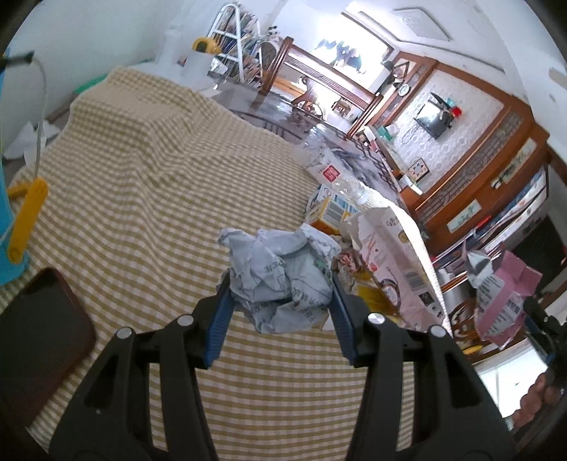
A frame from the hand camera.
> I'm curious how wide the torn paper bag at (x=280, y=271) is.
49 mm.
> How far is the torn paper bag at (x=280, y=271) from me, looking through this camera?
100 mm.
